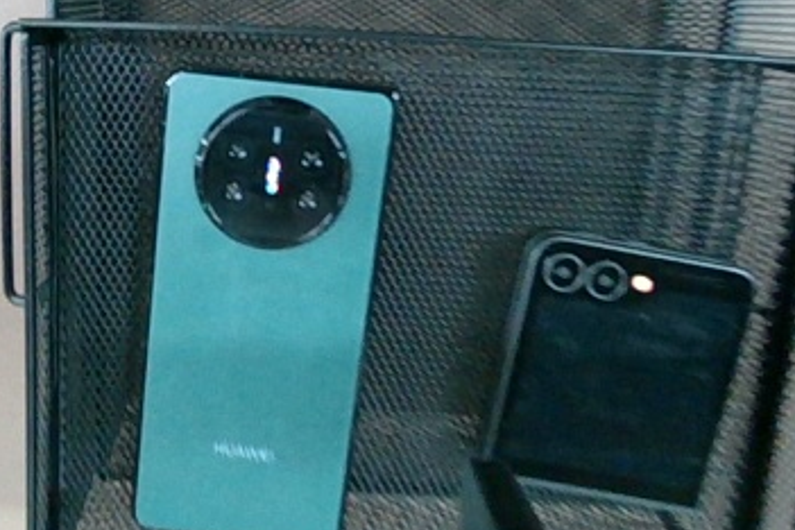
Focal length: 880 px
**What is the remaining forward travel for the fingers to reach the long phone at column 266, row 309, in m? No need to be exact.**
0.11

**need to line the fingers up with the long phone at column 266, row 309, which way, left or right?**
right

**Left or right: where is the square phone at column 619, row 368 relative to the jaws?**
right

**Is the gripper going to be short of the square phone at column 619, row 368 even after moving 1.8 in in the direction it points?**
yes

